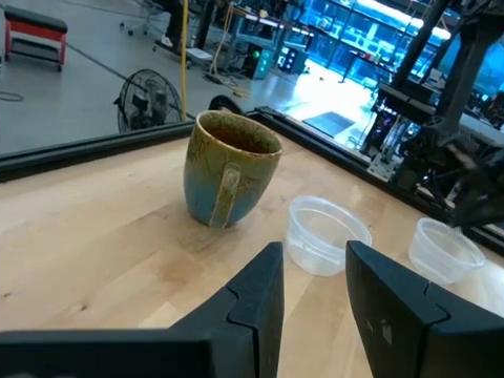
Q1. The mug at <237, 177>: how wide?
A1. Roughly 9.0 centimetres

